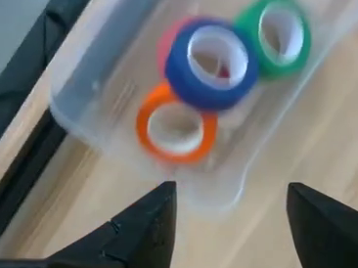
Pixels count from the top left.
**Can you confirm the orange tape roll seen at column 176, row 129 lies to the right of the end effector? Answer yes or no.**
No

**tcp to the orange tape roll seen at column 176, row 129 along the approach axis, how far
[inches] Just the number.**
6.5

